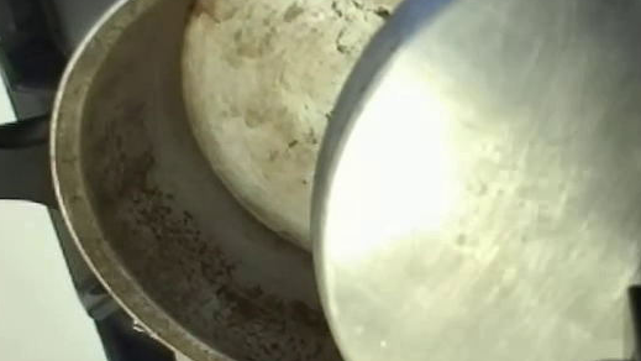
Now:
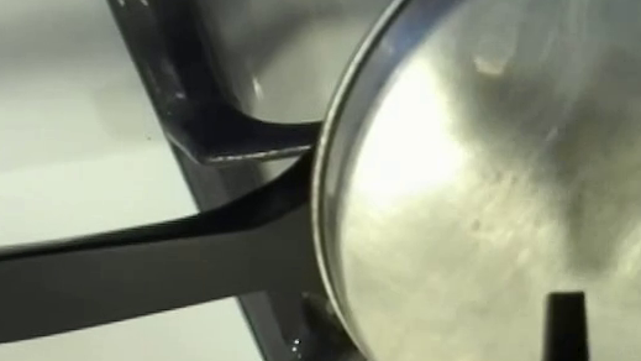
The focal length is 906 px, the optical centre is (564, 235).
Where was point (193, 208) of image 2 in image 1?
[16, 124]
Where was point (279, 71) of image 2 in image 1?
hidden
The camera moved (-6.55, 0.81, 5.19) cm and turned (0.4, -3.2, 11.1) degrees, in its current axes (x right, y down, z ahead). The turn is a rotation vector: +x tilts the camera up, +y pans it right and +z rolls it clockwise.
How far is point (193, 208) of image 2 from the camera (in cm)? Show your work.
Match in image 1: (16, 124)
Lens distortion: small
Corrected for the turn = (16, 124) rotated by (-0.4, 3.2, -11.1) degrees = (73, 233)
Parallax in x = 73 − 193 = -120 px
Pixels from centre = 73 − 564 = -491 px
Depth = (focal length × move right − pixels from centre × move ahead) ÷ parallax = (906 × (-6.55) − (-491) × 5.19) ÷ (-120) = (-5934.3 − (-2548.29)) ÷ (-120) = -3386.01 ÷ (-120) = 28.2 cm
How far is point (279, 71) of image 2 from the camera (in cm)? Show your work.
Match in image 1: hidden, so can't triangulate
Depth ≈ 27.3 cm
